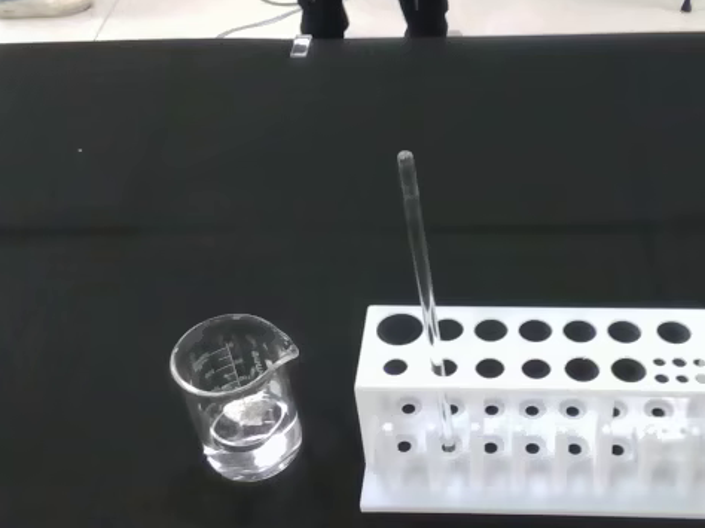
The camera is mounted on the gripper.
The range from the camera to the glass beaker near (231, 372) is 61 centimetres.
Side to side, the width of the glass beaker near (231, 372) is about 6 centimetres.
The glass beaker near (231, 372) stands 10 centimetres high.
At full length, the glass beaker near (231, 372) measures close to 11 centimetres.
